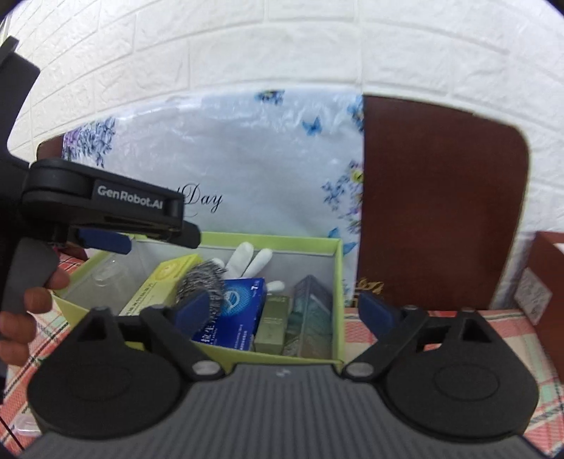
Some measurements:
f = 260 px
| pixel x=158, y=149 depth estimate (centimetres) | 28.9 |
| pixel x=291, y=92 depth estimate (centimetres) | 23.9 |
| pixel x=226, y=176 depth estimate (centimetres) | 28.3 |
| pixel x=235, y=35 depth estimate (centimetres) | 23.9 |
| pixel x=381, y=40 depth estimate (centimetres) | 21.0 |
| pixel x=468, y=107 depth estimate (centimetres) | 21.1 |
